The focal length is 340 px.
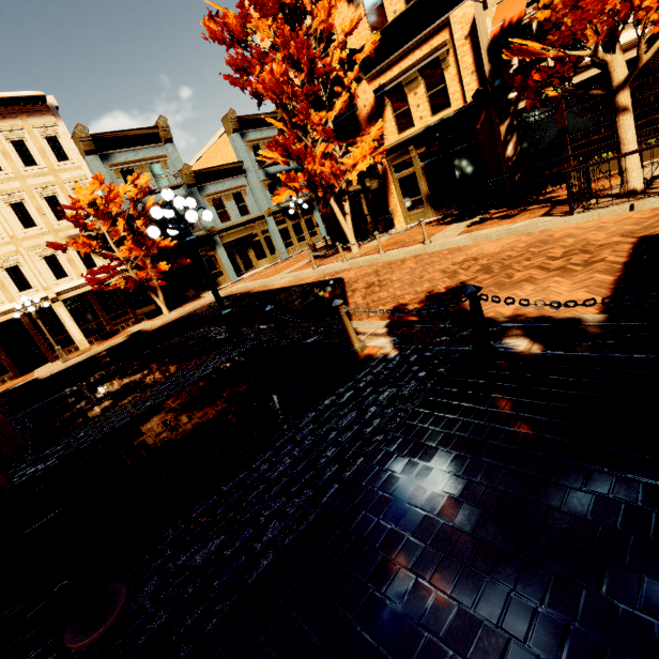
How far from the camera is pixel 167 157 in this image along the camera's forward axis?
913 inches

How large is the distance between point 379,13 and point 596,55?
37.8 ft

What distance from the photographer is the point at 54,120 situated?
775 inches

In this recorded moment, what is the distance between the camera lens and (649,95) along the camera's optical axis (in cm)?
1077

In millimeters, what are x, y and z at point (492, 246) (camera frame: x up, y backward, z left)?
(2087, -8686, -4131)

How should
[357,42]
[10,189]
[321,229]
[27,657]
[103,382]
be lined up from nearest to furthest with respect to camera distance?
[27,657] < [103,382] < [357,42] < [10,189] < [321,229]

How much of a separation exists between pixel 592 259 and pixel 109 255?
22557 mm

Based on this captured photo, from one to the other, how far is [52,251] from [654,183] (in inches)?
1030

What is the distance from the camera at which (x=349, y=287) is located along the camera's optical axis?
10381 millimetres

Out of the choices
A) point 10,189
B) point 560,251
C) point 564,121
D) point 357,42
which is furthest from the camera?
point 10,189

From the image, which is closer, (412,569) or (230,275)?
(412,569)

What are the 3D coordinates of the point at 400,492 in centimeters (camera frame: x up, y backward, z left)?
(-123, -257, -54)

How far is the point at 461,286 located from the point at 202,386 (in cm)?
537

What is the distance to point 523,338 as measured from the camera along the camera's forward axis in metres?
3.89

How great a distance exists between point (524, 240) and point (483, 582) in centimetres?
818

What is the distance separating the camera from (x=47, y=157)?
765 inches

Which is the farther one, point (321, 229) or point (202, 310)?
point (321, 229)

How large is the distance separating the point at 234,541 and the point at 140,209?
2458cm

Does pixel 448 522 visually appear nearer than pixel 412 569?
No

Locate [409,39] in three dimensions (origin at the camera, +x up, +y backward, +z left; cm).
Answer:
(1200, -1429, -330)

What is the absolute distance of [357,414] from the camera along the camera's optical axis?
3.69 meters

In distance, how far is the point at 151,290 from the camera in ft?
69.1

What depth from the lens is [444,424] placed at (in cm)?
309
